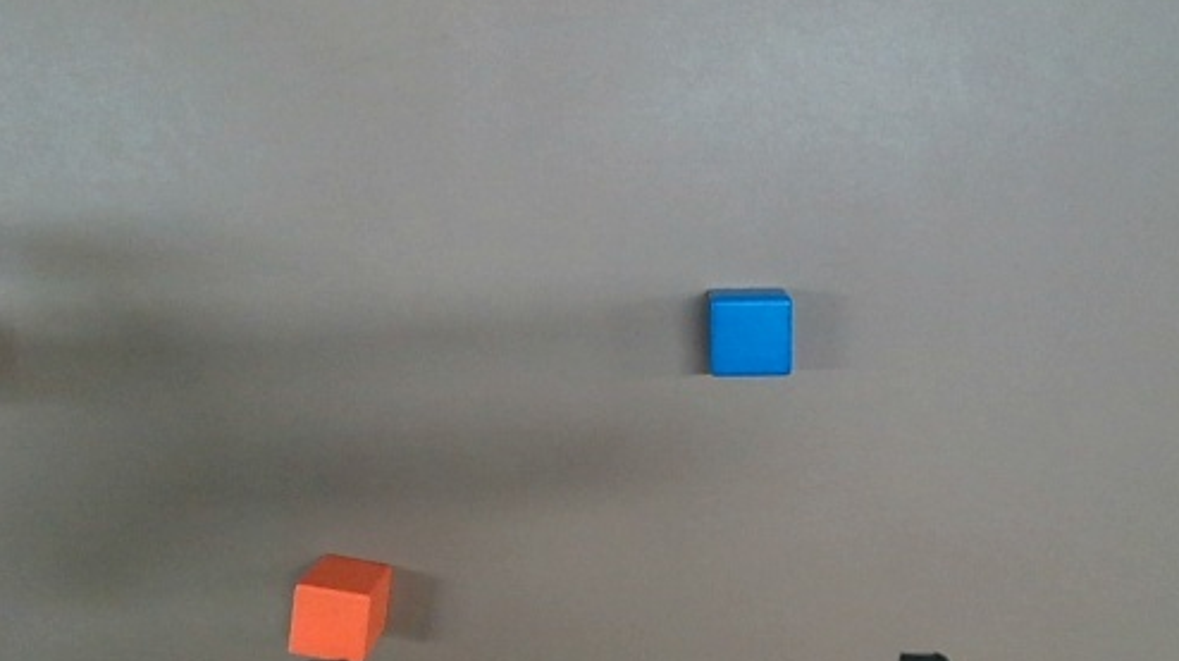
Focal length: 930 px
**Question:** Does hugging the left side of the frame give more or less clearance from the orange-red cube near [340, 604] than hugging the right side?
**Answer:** Less.

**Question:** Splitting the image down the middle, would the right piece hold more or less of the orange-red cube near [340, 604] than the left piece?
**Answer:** Less.

